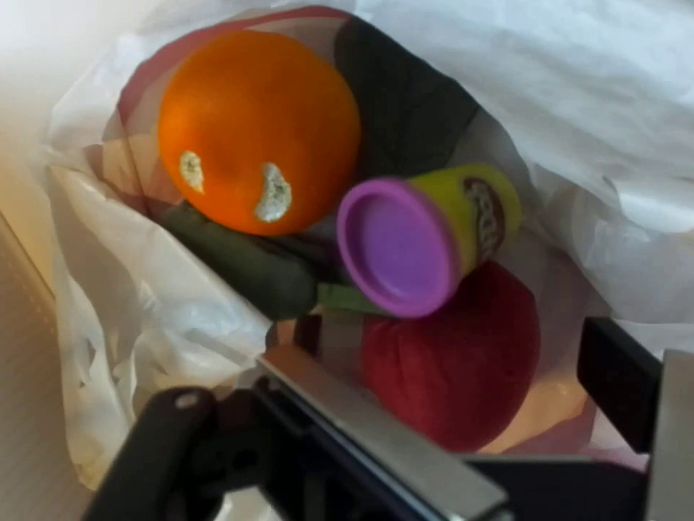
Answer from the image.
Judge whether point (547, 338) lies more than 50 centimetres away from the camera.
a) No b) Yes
a
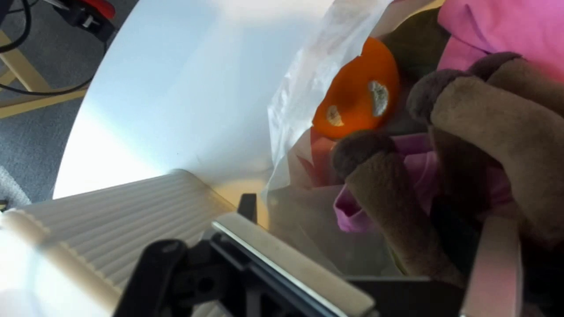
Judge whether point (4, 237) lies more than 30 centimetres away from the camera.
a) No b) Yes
a
